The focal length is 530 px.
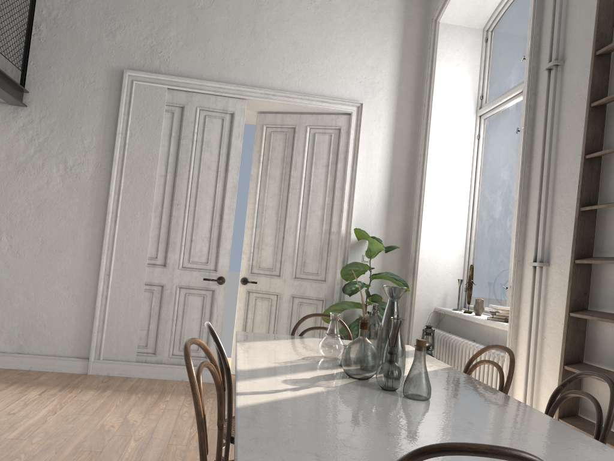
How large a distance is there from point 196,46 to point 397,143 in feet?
7.40

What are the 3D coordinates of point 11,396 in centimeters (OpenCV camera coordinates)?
(-227, 123, 407)

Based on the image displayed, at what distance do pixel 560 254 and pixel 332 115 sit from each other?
125 inches

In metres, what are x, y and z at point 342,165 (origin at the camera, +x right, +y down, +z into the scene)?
(0.36, -0.72, 5.46)

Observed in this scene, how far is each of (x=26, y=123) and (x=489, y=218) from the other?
4.43 meters

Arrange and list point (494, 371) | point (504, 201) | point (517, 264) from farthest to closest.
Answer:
point (504, 201), point (494, 371), point (517, 264)

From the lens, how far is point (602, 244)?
255cm

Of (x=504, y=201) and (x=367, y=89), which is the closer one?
(x=504, y=201)

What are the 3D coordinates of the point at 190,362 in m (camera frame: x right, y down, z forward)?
(-0.39, 0.42, 1.76)

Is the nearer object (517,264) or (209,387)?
(517,264)

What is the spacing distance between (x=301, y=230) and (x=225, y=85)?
164 centimetres

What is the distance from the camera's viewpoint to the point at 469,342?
4.14m

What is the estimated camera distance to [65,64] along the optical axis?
5118mm

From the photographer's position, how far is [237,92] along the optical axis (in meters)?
5.31

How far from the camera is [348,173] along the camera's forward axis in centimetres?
542

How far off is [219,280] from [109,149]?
1.65 metres

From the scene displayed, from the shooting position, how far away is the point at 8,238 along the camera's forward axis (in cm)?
498

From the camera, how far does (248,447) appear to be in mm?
1261

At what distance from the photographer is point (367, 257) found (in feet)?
16.7

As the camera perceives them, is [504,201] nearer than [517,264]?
No

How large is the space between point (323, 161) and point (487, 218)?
1.74m

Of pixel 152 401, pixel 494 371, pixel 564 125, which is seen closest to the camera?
pixel 564 125

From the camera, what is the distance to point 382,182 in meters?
5.48
